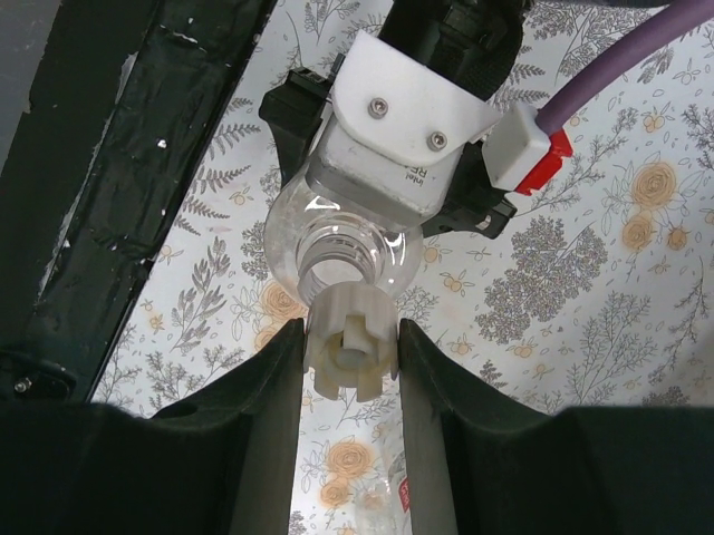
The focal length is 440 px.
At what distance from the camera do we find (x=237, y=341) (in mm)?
378

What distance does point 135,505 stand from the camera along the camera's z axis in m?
0.04

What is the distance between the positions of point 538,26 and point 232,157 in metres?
0.25

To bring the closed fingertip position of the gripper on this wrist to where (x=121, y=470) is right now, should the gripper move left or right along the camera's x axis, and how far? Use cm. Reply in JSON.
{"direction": "left", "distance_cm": 2.0}

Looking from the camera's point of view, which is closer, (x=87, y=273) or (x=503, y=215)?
(x=503, y=215)

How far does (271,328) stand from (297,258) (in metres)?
0.22

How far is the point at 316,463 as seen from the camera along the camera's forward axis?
1.372ft

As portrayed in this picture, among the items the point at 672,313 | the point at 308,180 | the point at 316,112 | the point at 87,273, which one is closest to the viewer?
the point at 308,180

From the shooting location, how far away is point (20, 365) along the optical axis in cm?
37.0

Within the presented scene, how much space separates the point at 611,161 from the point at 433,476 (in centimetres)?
36.6

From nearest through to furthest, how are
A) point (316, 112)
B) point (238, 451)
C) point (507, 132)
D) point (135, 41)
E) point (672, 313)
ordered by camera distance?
point (238, 451)
point (507, 132)
point (316, 112)
point (135, 41)
point (672, 313)

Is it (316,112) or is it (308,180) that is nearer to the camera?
(308,180)

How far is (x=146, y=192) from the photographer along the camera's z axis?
1.120 feet

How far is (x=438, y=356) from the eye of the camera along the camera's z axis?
0.11 metres

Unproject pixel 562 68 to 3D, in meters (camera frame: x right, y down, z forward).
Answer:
(0.159, -0.158, 0.337)

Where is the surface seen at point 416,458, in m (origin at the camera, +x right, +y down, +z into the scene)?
(0.014, 0.044, 0.102)

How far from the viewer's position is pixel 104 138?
326mm

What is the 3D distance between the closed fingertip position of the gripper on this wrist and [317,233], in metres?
0.04

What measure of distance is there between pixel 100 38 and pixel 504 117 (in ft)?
1.03

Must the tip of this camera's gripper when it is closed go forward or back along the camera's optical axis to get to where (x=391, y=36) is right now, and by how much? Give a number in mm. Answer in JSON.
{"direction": "forward", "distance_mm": 49}

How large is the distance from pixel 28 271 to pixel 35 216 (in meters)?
0.05

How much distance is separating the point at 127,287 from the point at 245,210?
0.12 metres

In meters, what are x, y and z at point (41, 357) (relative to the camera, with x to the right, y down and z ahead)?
(-0.271, 0.073, 0.372)

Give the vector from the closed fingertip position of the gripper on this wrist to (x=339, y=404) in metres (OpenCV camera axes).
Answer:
(-0.015, 0.102, 0.253)

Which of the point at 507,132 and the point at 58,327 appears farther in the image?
the point at 58,327

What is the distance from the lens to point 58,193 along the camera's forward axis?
1.093 feet

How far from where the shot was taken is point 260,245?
0.36 m
